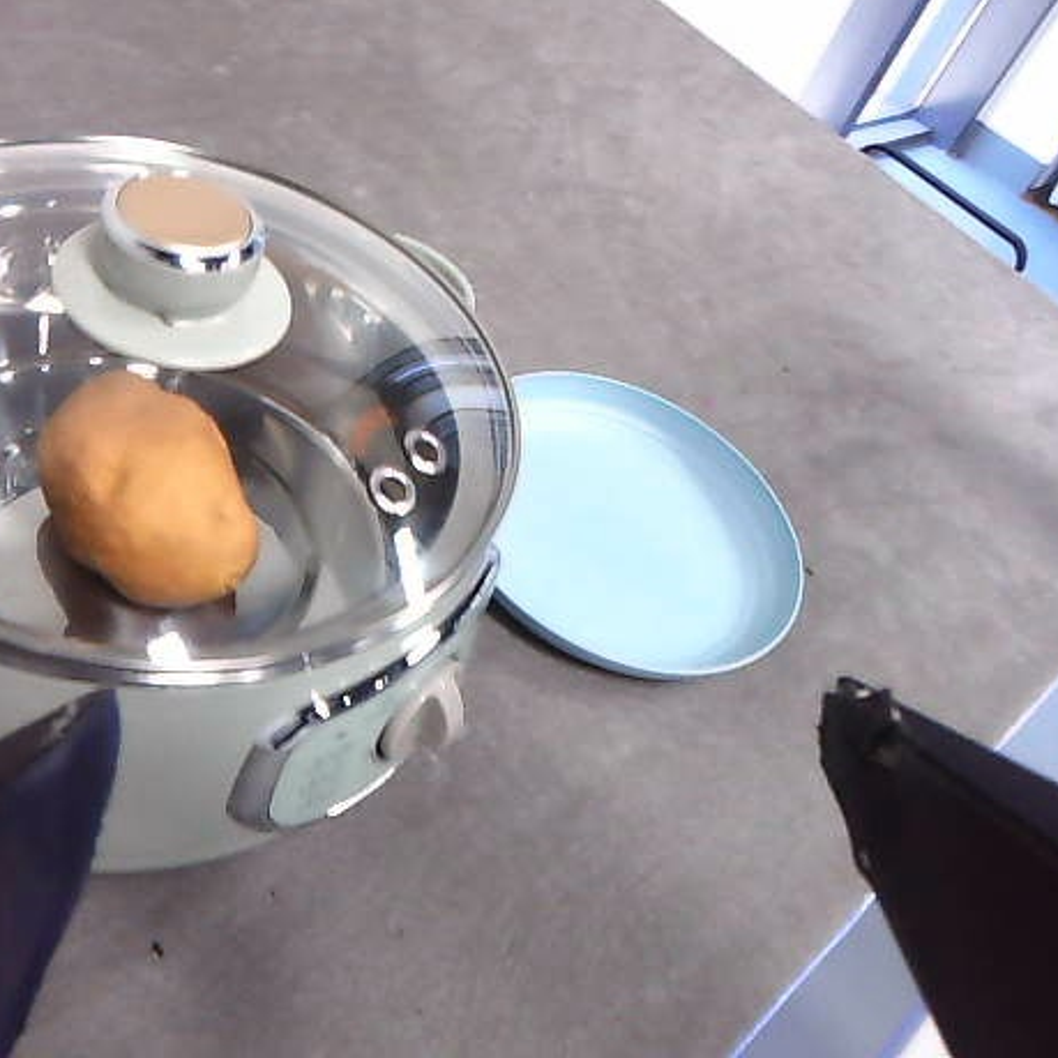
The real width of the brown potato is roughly 7 centimeters.
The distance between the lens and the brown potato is 35 centimeters.
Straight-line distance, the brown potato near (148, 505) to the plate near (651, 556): 28 centimeters.
